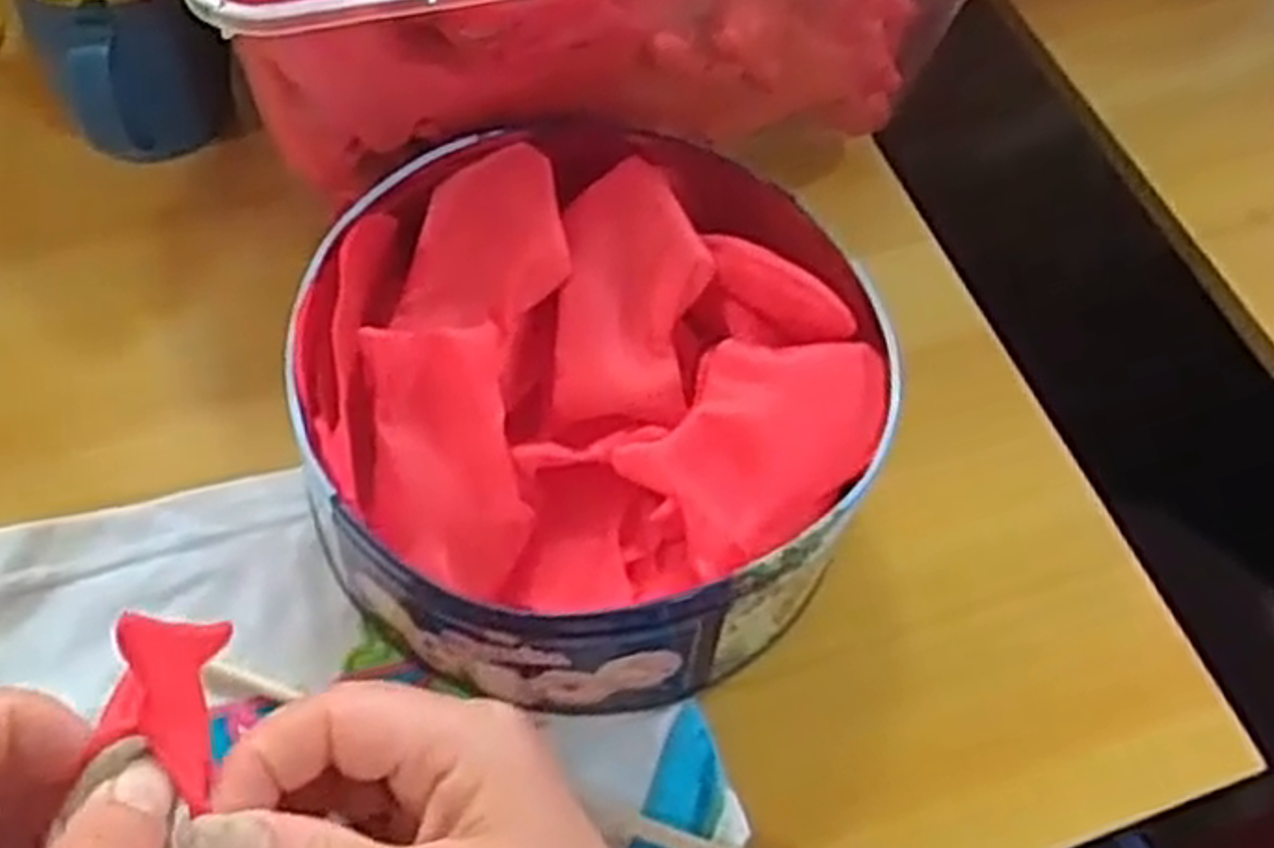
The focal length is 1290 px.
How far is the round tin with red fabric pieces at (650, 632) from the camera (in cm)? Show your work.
Edge pixels: (288, 414), (900, 414)
Physical size ≈ 21.4 cm
Size in pixels = 900 - 288 = 612 px
Distance from the camera = focal length · physical size / size in pixels = 1290 · 21.4 / 612 = 45.1 cm
